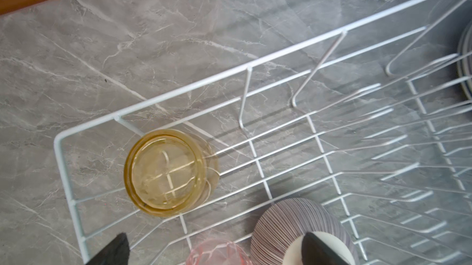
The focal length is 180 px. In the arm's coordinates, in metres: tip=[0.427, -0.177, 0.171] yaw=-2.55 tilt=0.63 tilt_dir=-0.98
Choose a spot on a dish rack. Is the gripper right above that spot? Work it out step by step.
Dish rack: at (403, 201)
Spot straight below the gripper: (214, 202)
Gap right in the picture ≈ 0.255 m
Gap up in the picture ≈ -0.003 m
Picture right, in the arm's axes = (cos(yaw), sin(yaw)) = (cos(-2.55), sin(-2.55)) = (-0.830, -0.558)
Picture up, in the arm's axes = (-sin(yaw), cos(yaw)) = (0.558, -0.830)
Move = gap right × picture right + gap up × picture up = 0.255 × (-0.830, -0.558) + (-0.003) × (0.558, -0.830) = (-0.213, -0.140) m
Goal = tip + move = (0.427, -0.177) + (-0.213, -0.140) = (0.214, -0.317) m
Length of the move = √((-0.213)² + (-0.140)²) = 0.255 m
Lined up (within 0.02 m)? 0.255 ≥ 0.02, so no
